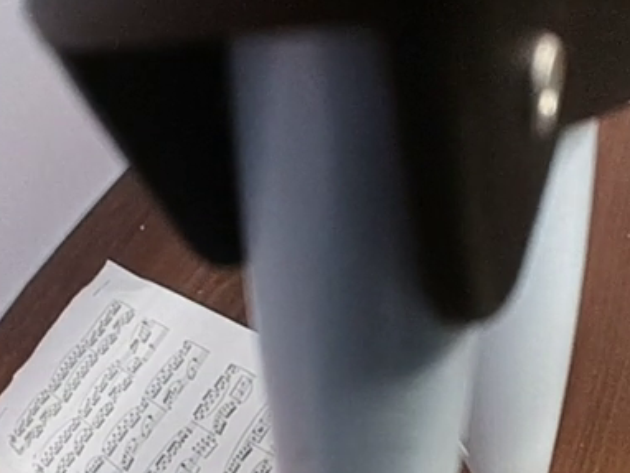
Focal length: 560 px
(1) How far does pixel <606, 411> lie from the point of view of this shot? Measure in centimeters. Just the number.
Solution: 27.2
